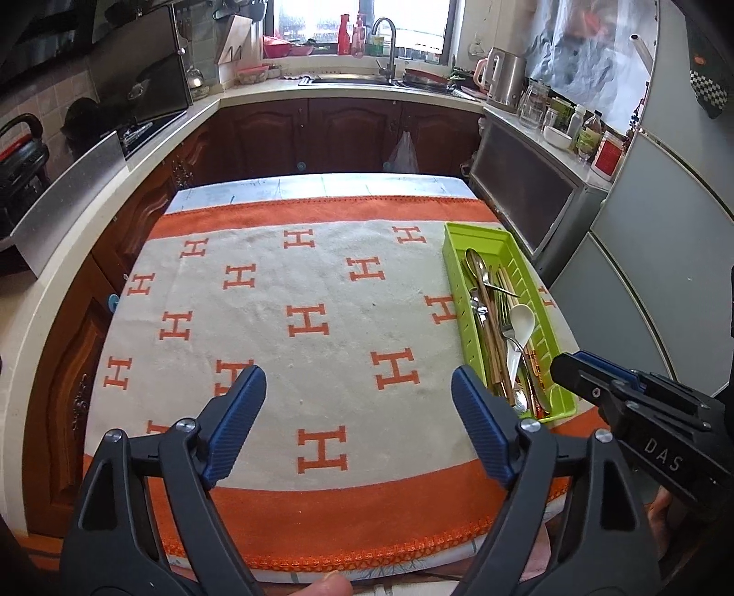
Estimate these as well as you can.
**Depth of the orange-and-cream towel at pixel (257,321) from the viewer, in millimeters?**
approx. 318mm

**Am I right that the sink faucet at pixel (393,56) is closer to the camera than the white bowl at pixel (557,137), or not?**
no

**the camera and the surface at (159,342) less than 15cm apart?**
no

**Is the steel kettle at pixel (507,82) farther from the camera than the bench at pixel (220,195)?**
yes

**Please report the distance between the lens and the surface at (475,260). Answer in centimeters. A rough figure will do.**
approx. 38cm

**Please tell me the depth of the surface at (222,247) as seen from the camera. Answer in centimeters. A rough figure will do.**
approx. 40cm

